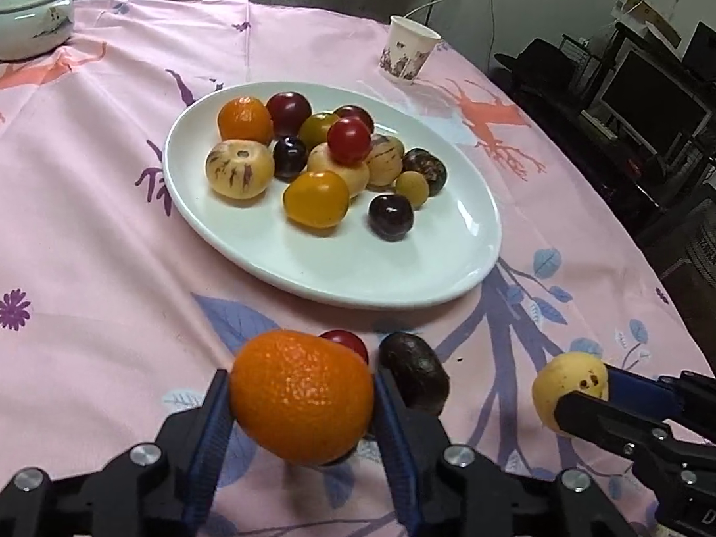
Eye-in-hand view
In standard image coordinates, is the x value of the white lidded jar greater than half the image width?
No
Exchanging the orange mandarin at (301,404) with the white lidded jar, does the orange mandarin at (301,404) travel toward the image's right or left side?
Left
